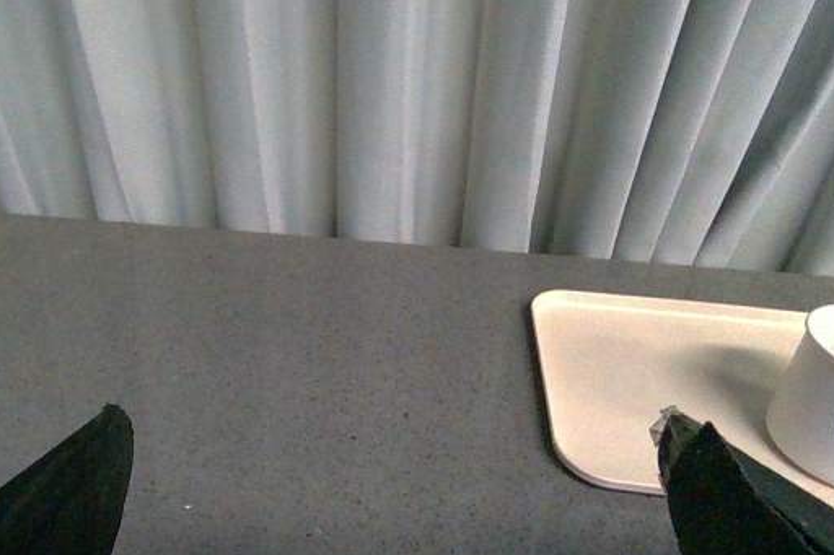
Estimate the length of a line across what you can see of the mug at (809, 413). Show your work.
Physical size ≈ 9.7 cm
Edge pixels: (809, 314), (809, 471)
Size in the image = 471 - 314 = 157 px
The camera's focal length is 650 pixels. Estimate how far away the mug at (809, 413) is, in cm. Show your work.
Distance = focal length · physical size / size in the image = 650 · 9.7 / 157 = 40.2 cm
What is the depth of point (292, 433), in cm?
43.6
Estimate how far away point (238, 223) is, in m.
0.701
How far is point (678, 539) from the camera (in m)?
0.093
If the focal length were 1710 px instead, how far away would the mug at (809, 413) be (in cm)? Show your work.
Distance = focal length · physical size / size in the image = 1710 · 9.7 / 157 = 105.6 cm
